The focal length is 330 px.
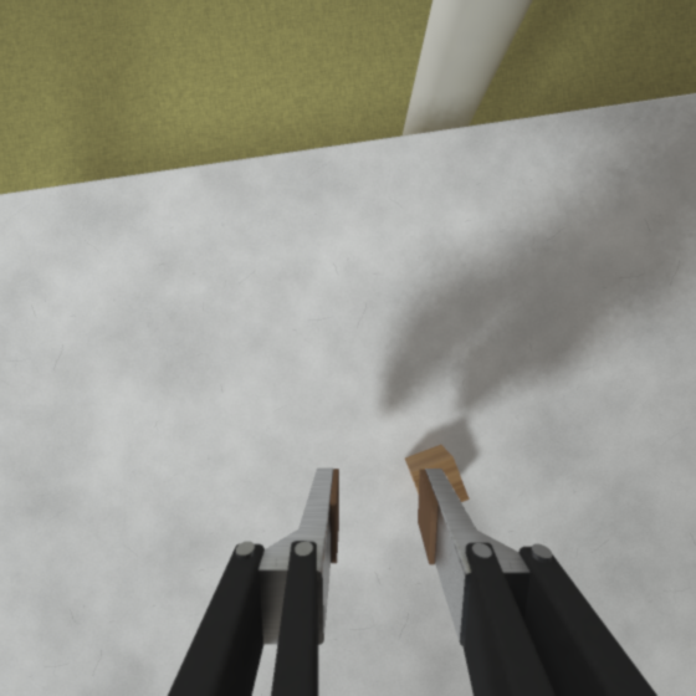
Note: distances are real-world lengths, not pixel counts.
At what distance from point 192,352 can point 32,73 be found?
137.3 centimetres

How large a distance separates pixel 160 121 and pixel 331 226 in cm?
108.9

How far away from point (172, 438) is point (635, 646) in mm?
273

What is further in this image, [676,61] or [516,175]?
[676,61]

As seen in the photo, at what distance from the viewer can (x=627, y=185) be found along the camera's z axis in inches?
6.93

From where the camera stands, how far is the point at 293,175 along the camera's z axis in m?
0.179

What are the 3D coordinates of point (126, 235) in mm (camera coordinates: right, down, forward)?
(-123, -62, 180)

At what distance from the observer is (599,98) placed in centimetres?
91.2

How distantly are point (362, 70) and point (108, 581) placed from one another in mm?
1192

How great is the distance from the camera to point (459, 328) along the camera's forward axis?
0.581 ft

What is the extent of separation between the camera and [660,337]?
17.5 cm

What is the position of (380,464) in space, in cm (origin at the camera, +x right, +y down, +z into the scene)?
(1.8, 6.3, 17.7)

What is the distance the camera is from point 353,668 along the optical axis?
177 millimetres

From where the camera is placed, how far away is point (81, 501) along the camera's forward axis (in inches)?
7.09

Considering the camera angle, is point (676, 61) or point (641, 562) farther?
point (676, 61)

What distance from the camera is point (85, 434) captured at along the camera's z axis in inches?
7.09

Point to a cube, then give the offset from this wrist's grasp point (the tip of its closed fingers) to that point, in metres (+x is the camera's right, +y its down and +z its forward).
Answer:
(436, 460), offset (0.031, -0.003, 0.031)
